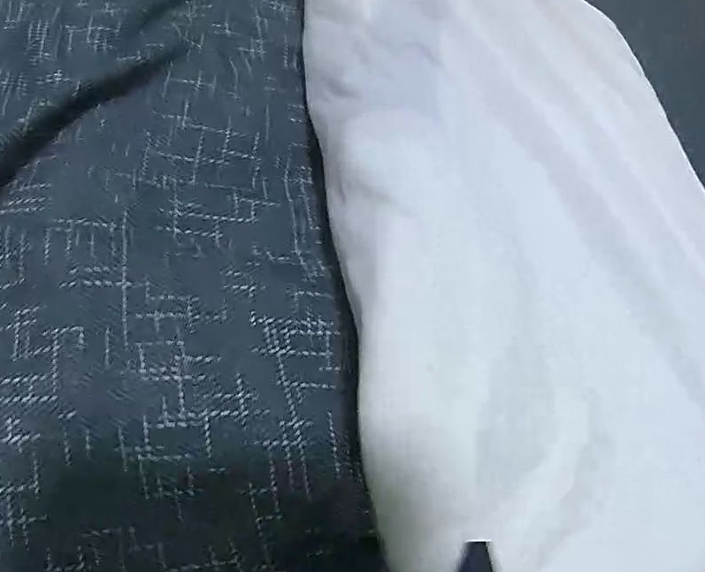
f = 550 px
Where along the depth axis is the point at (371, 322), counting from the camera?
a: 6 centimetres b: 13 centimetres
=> b
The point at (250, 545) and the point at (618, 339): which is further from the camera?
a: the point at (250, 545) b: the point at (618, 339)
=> b
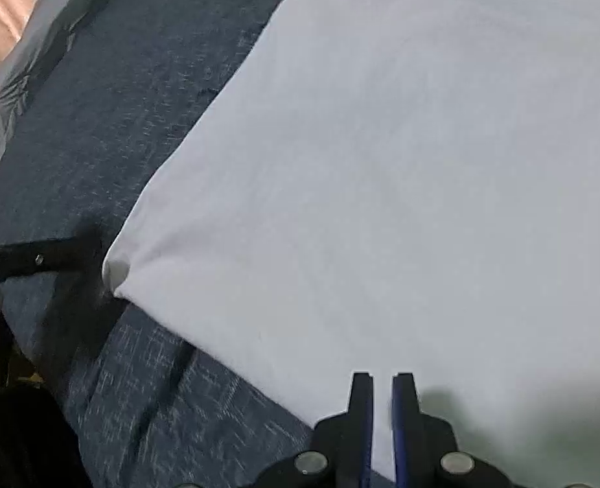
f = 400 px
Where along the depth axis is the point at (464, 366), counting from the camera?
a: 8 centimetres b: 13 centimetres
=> b
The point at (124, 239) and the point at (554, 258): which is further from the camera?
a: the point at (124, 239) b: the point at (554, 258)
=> a
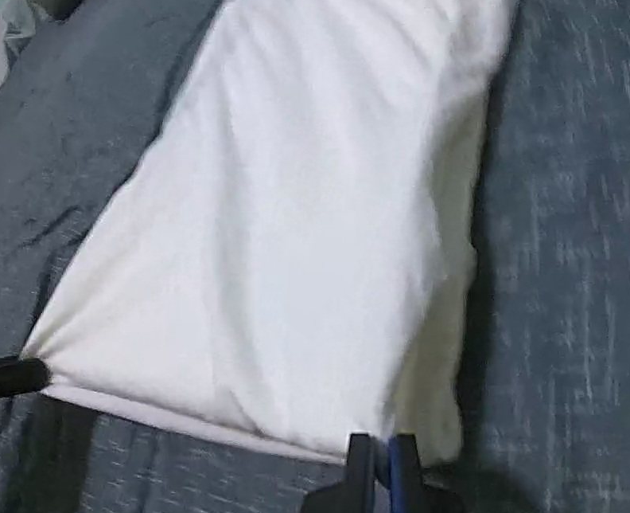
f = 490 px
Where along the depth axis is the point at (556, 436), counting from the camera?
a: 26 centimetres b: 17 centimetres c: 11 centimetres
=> c
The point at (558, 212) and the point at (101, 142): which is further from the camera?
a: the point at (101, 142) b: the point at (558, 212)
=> a
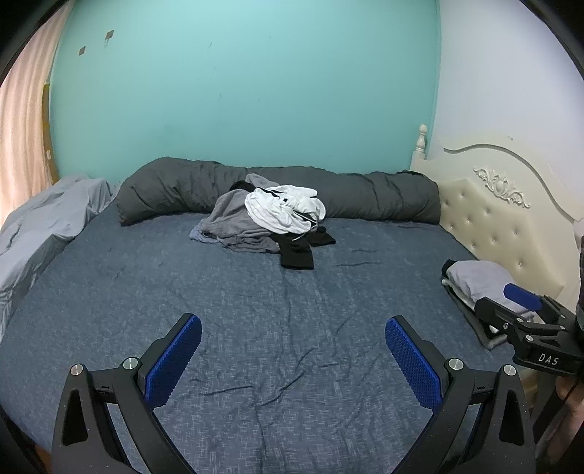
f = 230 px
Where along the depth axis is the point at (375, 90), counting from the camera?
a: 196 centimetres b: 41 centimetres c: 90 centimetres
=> c
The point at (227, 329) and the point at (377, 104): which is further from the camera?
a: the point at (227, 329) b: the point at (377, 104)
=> b
